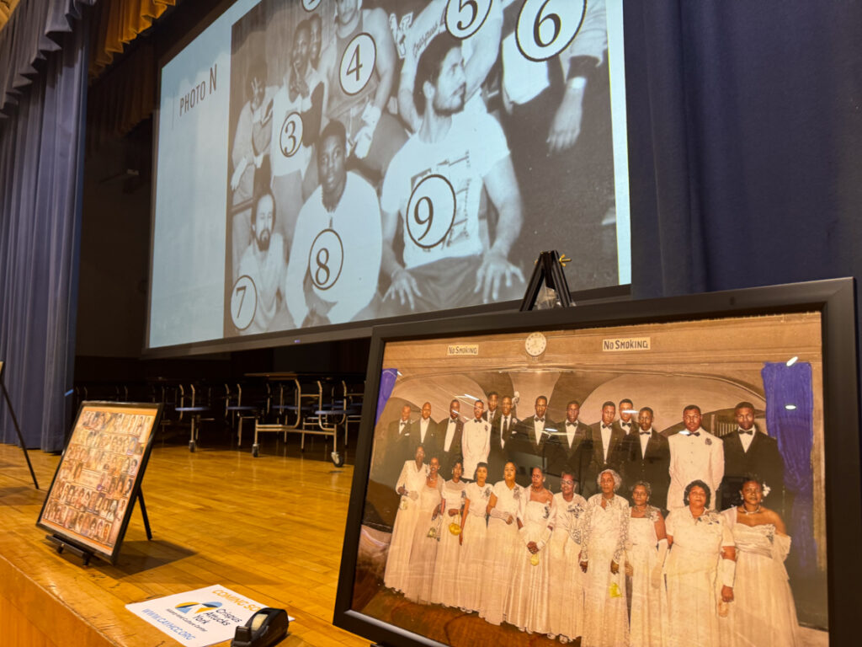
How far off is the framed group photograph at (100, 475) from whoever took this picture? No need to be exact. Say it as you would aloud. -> Eight feet.
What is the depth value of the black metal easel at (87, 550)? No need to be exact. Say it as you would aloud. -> Seven feet.
